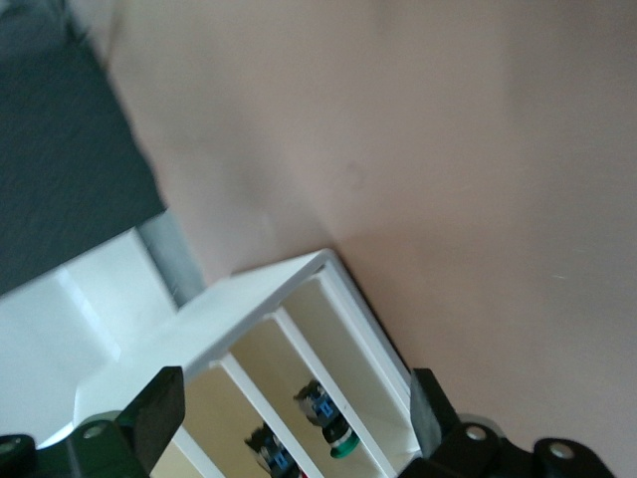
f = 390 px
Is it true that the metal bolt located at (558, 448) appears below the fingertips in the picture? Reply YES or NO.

YES

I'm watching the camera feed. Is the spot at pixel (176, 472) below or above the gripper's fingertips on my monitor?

below

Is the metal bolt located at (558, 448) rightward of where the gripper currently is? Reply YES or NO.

YES

